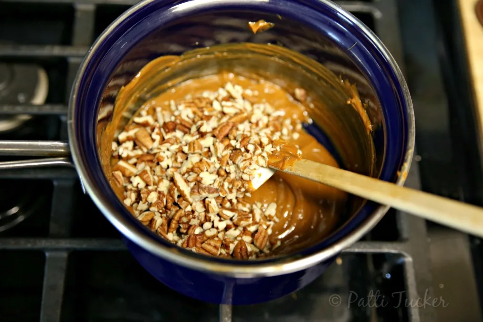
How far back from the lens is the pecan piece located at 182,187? 29.6 cm
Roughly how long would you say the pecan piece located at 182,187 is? 1.8 cm
